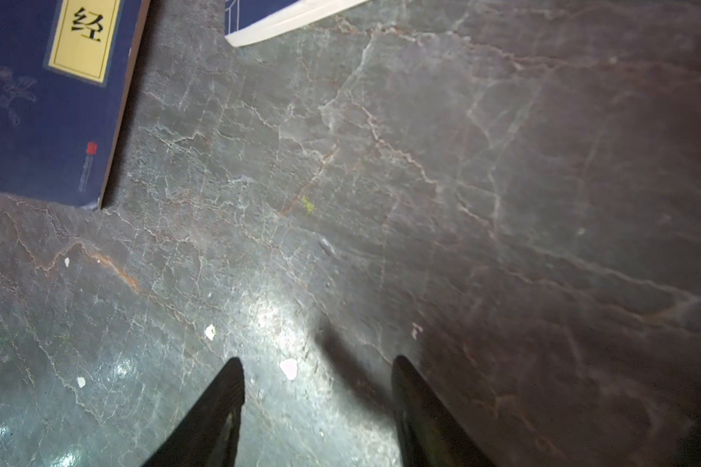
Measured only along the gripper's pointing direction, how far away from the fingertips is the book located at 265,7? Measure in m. 0.108 m
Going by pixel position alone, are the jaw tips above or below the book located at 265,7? below
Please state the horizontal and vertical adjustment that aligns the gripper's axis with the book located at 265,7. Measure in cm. left: 2.7 cm, up: 11.7 cm
